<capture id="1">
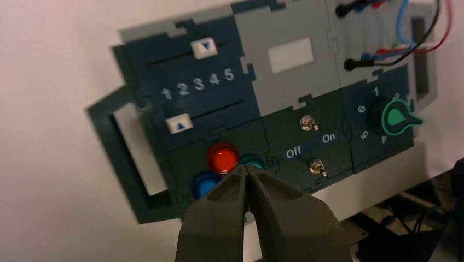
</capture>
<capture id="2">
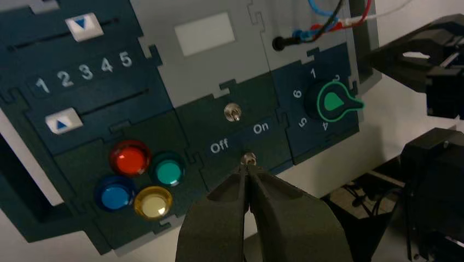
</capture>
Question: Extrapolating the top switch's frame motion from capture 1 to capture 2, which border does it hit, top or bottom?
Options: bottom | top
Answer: bottom

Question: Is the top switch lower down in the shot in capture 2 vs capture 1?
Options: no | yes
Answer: yes

